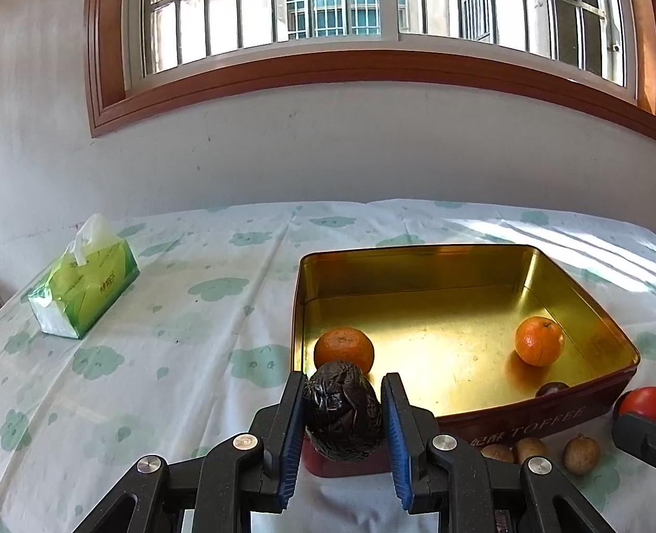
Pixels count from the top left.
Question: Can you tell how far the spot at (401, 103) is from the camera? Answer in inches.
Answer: Somewhere near 22.4 in.

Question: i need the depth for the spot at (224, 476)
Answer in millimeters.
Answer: About 62 mm from the camera.

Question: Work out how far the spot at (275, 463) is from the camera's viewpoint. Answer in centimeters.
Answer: It's roughly 6.9 cm from the lens.

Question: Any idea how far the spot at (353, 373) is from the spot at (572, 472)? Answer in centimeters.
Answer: Best guess: 16.0 cm.

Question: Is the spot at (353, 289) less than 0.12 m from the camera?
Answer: no

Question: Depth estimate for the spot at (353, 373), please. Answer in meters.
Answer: The spot at (353, 373) sits about 0.105 m away.

